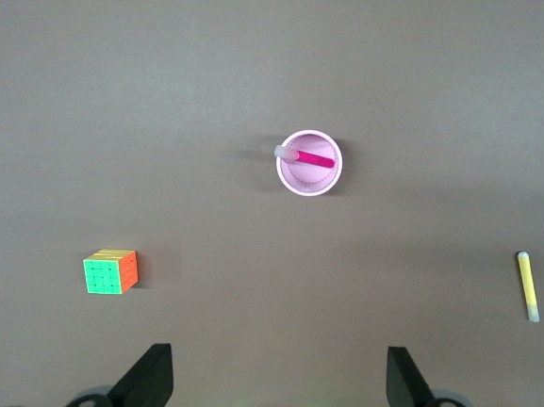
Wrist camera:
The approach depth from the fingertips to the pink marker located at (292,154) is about 34.9 cm.
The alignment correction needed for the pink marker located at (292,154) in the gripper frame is 0.3 cm left and 13.5 cm up.
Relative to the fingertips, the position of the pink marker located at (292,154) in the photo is higher.
